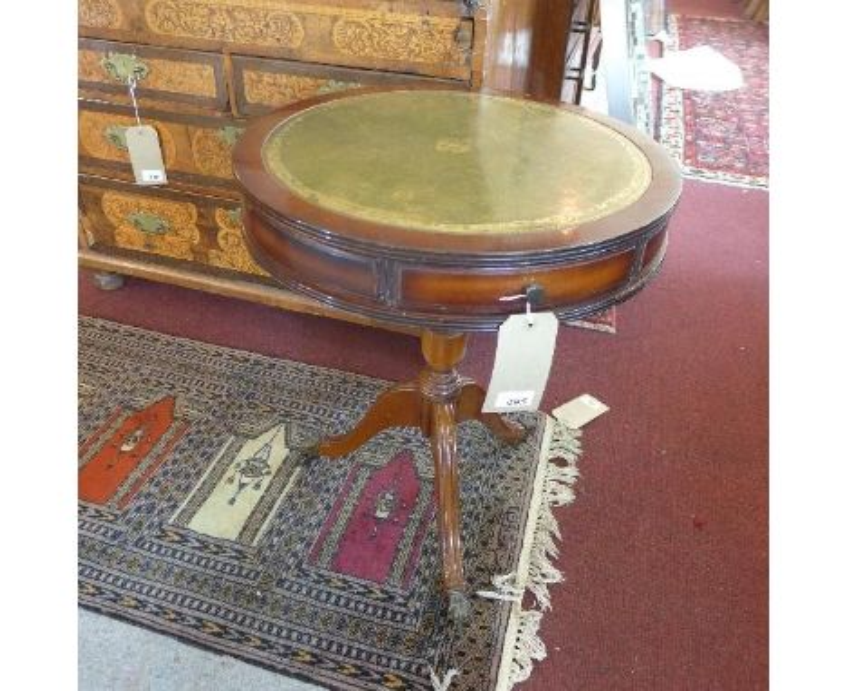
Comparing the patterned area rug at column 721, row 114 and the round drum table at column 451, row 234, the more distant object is the patterned area rug.
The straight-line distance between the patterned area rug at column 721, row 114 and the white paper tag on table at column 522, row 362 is 2.4 meters.
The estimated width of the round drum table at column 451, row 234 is 0.5 meters.
